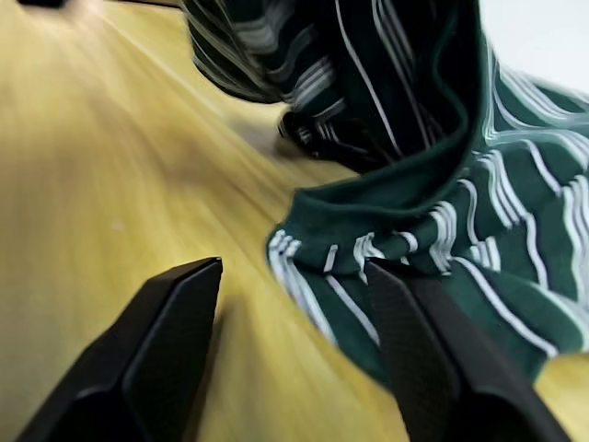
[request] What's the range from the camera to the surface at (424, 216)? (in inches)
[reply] 5.2
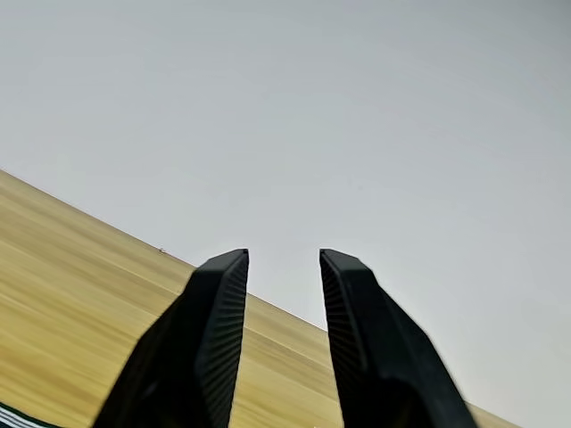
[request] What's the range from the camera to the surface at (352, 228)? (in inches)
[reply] 27.0
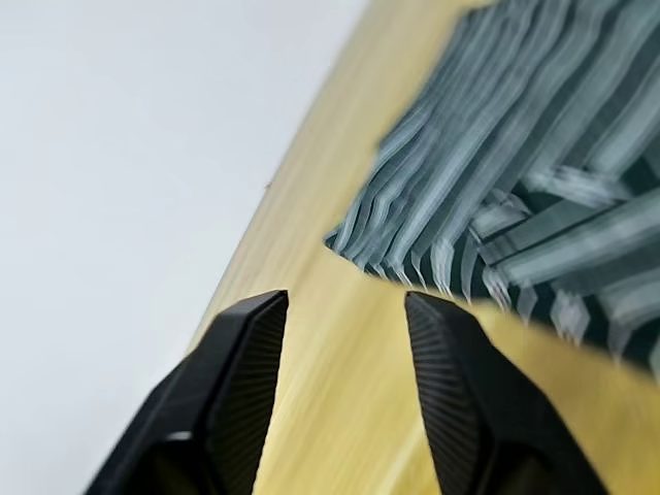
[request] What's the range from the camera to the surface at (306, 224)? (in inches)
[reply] 17.1
